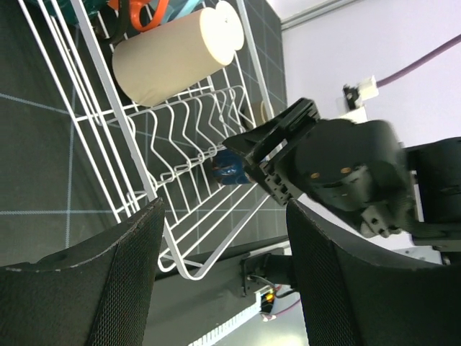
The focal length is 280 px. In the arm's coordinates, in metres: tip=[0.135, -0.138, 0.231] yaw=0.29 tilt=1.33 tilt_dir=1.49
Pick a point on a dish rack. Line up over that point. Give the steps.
Dish rack: pixel (204, 114)
Spot straight below the gripper: (29, 226)
Error right in the image ≈ 0.248 m
Error up in the image ≈ 0.217 m
Image right, in the arm's axes = (cos(yaw), sin(yaw)) = (cos(0.29), sin(0.29)) = (0.958, 0.286)
Image up, in the arm's axes = (-sin(yaw), cos(yaw)) = (-0.286, 0.958)
Move = error right × image right + error up × image up = 0.248 × (0.958, 0.286) + 0.217 × (-0.286, 0.958) = (0.176, 0.279) m
New position = tip + move = (0.135, -0.138) + (0.176, 0.279) = (0.311, 0.141) m
Distance to move = √(0.176² + 0.279²) = 0.330 m
Lined up before moving (within 0.02 m)? 0.330 ≥ 0.02, so no
